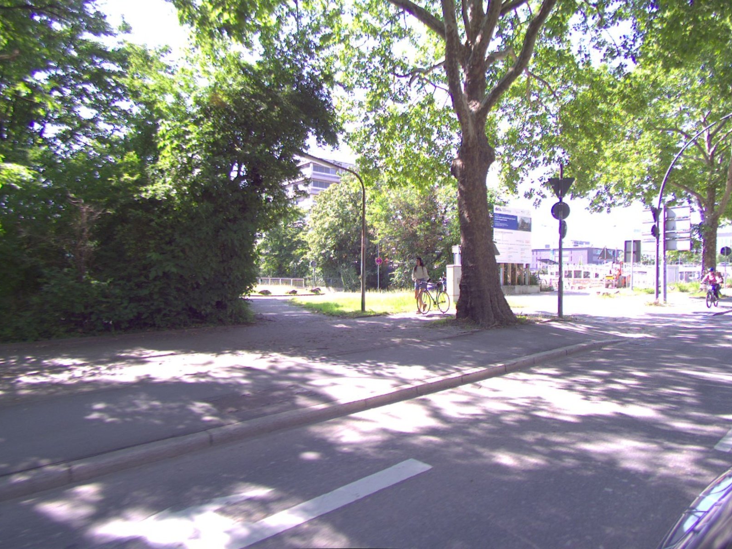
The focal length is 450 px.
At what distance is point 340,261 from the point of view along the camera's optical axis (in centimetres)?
4558

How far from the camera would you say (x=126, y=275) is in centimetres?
971

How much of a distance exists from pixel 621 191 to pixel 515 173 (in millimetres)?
12683

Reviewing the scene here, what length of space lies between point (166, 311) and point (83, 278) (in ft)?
8.06

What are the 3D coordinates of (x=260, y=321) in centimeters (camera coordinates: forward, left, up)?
(1154, 272, -115)

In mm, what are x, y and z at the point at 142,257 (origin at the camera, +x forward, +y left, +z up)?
(9422, 4740, 339)

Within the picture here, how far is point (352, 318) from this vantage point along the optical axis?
40.5 feet

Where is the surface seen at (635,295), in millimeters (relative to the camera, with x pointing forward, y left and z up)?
(26365, -15209, -1139)

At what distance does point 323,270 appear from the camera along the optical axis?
48.8 metres

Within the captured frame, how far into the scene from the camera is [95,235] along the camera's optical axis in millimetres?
10606

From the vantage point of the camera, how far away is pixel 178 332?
9.40 m

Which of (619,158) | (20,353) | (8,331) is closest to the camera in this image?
(20,353)

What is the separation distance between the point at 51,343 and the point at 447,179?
1490 cm

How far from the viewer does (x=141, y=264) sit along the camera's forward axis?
9.52m

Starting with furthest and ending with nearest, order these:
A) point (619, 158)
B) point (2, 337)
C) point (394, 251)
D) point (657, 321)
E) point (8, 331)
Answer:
point (394, 251) > point (619, 158) > point (657, 321) > point (2, 337) > point (8, 331)

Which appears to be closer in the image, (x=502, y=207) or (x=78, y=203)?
(x=78, y=203)

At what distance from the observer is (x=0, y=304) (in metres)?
8.17

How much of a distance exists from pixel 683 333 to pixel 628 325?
169cm

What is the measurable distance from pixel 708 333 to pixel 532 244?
2682 centimetres

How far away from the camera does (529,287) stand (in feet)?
119

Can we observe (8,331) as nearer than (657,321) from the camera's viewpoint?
Yes

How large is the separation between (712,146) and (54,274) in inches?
1425

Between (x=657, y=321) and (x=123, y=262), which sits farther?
(x=657, y=321)
